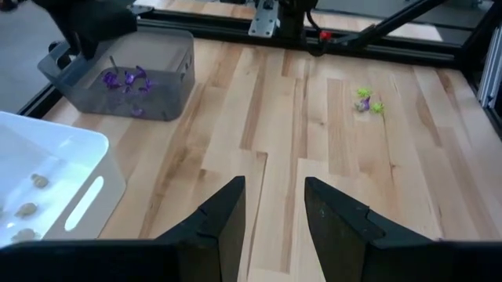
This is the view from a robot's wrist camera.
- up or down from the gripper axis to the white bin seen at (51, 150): Down.
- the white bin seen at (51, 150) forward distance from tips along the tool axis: 8.1 in.
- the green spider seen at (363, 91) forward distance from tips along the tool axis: 14.5 in.
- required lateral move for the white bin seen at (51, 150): Left.
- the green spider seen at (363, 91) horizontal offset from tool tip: Right: 7.4 in.
